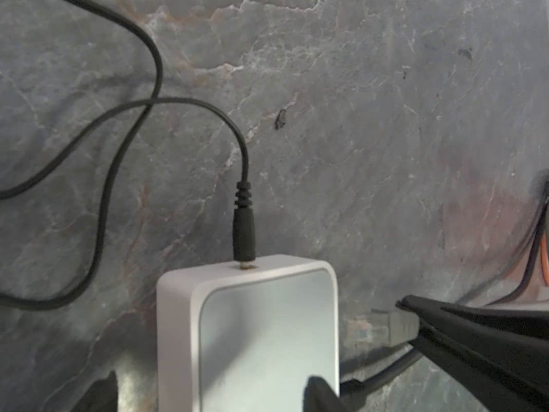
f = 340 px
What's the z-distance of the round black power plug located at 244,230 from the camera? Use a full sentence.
The camera sees the round black power plug located at 244,230 at a depth of 0.124 m.

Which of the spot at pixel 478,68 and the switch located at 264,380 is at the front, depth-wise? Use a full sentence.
The spot at pixel 478,68 and the switch located at 264,380 differ in depth, and the closer of them is the switch located at 264,380.

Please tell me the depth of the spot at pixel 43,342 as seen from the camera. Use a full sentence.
In camera coordinates, the spot at pixel 43,342 has a depth of 0.087 m.

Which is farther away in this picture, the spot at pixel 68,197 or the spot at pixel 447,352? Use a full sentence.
Of the spot at pixel 68,197 and the spot at pixel 447,352, the more distant from the viewpoint is the spot at pixel 447,352.

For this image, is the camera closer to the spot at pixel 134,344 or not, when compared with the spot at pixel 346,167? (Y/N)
Y

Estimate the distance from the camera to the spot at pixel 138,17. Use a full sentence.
The range from the camera to the spot at pixel 138,17 is 0.107 m.

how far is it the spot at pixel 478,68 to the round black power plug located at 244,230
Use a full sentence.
The spot at pixel 478,68 and the round black power plug located at 244,230 are 0.287 m apart.

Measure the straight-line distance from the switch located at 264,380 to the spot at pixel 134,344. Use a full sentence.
distance from the switch located at 264,380 to the spot at pixel 134,344 is roughly 0.045 m

